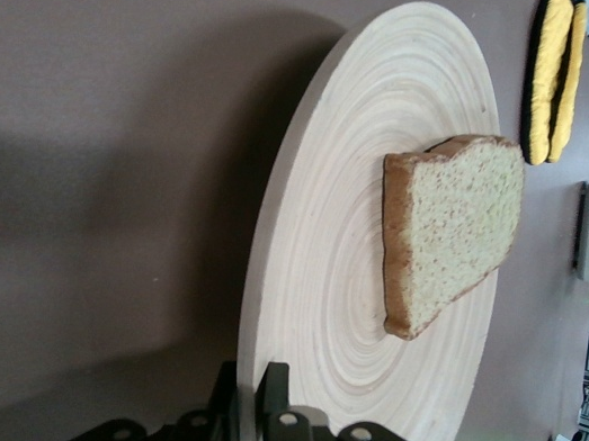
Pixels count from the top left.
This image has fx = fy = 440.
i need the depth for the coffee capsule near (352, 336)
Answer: can't see any coffee capsule
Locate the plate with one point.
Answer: (345, 248)
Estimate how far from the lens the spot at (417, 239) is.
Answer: 249 mm
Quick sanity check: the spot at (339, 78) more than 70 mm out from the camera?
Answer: yes
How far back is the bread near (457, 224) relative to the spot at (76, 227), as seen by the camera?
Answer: 139 mm
